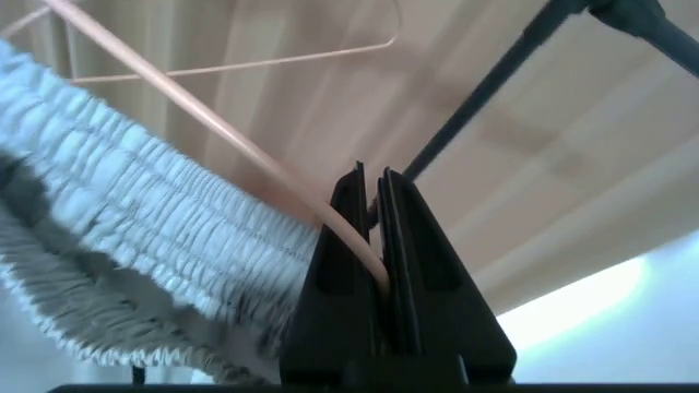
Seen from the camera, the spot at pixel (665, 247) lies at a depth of 67 centimeters.
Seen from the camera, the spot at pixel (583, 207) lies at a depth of 71 centimeters.
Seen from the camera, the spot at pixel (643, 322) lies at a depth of 73 centimeters.
